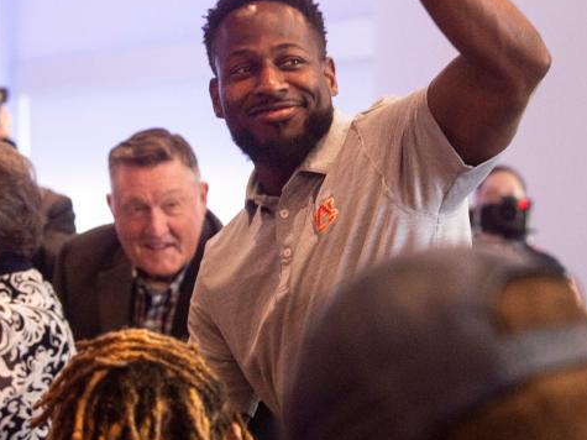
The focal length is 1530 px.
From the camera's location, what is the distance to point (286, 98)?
7.43 ft

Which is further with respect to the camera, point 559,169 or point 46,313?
point 559,169

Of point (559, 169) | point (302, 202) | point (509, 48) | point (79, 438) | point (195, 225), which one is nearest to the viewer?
point (79, 438)

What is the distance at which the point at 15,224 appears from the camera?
2.68 m

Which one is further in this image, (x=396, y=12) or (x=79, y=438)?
(x=396, y=12)

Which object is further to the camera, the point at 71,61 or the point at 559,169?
the point at 71,61

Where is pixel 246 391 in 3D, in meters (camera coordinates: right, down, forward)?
(-0.07, 0.27, 2.42)

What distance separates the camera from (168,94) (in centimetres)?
891

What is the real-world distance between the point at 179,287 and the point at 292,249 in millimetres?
1345

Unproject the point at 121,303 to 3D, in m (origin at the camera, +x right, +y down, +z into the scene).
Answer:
(-0.40, 0.19, 3.63)

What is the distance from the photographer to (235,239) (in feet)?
7.88

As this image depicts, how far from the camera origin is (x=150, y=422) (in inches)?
57.9

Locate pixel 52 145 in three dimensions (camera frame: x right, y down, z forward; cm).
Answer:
(-149, -47, 962)

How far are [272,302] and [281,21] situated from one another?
0.43m

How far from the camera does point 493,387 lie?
2.44ft

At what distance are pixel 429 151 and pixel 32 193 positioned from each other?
3.25 ft

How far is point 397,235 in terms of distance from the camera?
82.8 inches

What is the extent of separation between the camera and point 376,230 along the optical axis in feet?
6.92

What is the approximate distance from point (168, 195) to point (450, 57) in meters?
3.66

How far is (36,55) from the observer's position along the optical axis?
9876 mm

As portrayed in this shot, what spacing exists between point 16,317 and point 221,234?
0.37 metres

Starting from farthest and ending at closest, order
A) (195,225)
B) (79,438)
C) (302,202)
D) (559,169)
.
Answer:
(559,169) > (195,225) > (302,202) > (79,438)
